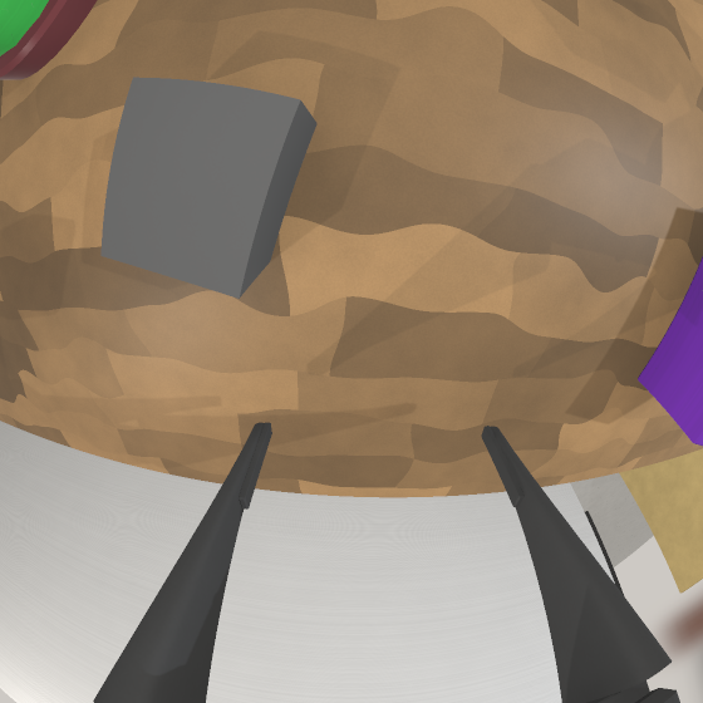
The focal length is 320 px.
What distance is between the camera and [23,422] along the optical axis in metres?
0.171

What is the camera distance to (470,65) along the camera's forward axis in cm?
7.3

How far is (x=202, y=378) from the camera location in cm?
14.0

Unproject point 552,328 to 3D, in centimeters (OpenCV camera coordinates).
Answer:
(9.2, -1.1, 12.6)

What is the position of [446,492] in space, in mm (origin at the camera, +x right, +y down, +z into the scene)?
(62, 92, 188)

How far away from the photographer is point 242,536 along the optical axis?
0.451 metres

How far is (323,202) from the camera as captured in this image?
3.98 inches

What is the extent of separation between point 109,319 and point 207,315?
57 mm

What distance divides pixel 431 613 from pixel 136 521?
1.703ft

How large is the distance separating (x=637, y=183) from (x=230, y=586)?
1.978ft

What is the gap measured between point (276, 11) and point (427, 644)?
60.4cm

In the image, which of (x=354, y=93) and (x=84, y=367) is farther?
(x=84, y=367)

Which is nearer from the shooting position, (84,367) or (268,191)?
(268,191)

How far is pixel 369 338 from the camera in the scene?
0.129 meters

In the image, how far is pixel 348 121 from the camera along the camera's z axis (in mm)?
86

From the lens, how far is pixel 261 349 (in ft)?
0.432

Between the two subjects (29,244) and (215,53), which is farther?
(29,244)
